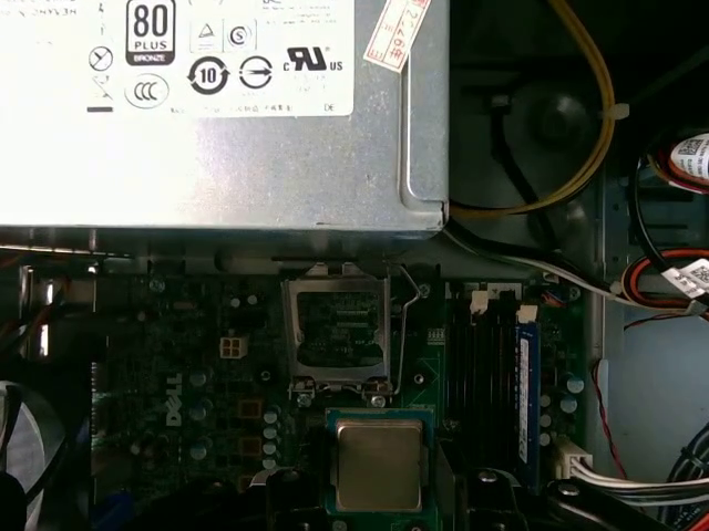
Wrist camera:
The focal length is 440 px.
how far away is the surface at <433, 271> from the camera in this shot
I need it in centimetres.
22.2cm
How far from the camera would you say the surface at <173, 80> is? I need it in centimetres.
7.5cm
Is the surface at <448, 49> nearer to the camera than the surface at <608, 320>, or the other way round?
the surface at <448, 49>
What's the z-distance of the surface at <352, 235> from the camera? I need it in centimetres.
8.2cm
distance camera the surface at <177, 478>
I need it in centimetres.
21.7cm
